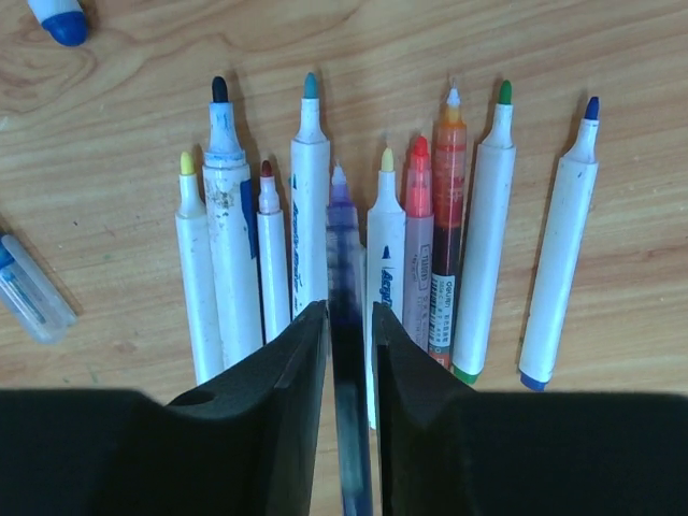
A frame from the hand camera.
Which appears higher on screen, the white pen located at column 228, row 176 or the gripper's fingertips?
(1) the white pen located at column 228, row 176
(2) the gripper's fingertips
(1)
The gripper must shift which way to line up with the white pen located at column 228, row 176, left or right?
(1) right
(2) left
(2)
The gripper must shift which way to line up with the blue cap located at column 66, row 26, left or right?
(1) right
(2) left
(2)
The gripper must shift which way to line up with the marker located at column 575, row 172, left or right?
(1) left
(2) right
(2)
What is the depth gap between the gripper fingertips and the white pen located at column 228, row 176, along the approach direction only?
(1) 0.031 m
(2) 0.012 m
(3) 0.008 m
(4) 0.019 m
(1)
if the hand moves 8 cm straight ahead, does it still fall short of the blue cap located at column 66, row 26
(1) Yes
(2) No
(2)
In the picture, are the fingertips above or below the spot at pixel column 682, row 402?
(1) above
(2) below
(1)
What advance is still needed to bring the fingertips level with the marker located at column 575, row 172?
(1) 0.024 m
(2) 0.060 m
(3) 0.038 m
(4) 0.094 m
(3)
